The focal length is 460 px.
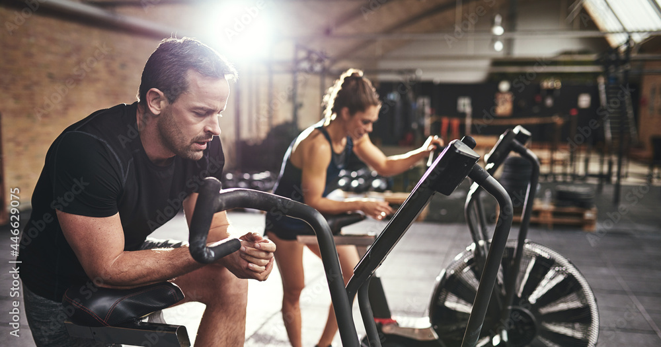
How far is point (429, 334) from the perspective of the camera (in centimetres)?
210

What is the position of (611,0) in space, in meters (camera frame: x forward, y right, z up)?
(13.62, 8.25, 5.05)

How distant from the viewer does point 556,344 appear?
203cm

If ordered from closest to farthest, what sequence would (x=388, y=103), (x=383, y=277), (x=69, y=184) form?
1. (x=69, y=184)
2. (x=383, y=277)
3. (x=388, y=103)

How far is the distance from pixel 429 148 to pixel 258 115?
980 cm

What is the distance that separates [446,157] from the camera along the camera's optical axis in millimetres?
1033

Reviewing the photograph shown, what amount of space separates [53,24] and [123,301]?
22.6 feet

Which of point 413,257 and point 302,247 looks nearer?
point 302,247

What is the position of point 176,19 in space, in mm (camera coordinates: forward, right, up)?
(8695, -2880, 2880)

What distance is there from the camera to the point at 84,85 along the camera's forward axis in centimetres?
721

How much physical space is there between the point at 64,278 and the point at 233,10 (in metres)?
8.42

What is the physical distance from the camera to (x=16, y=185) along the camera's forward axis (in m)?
6.46

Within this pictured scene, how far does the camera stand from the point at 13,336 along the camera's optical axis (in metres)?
2.62

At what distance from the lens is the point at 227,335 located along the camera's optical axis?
131 cm

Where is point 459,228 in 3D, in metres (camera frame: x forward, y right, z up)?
(5.76, 1.60, -0.69)

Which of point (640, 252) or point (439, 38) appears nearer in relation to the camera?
point (640, 252)

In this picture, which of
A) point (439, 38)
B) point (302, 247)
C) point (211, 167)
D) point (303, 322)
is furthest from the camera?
point (439, 38)

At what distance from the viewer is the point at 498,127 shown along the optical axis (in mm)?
17438

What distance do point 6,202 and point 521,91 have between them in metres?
16.0

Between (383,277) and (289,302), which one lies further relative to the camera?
(383,277)

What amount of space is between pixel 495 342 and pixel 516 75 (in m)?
16.0

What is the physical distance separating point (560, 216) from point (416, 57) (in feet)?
15.2

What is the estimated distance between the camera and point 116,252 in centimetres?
117
